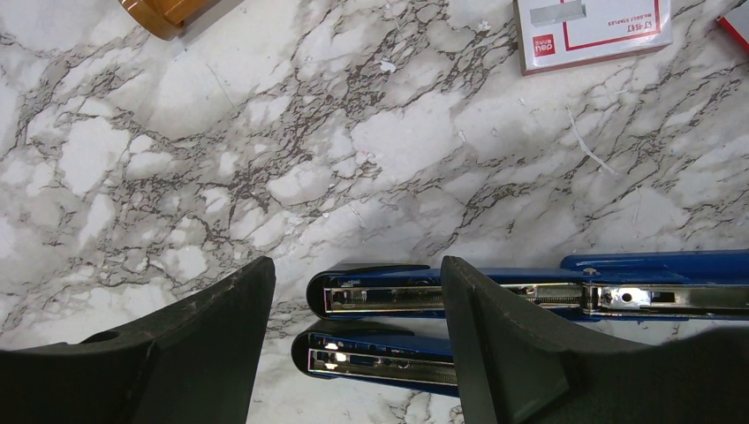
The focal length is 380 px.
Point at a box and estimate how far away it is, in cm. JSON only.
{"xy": [576, 33], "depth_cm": 18.8}
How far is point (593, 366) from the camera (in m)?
0.049
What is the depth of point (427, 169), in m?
0.216
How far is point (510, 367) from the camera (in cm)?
7.7
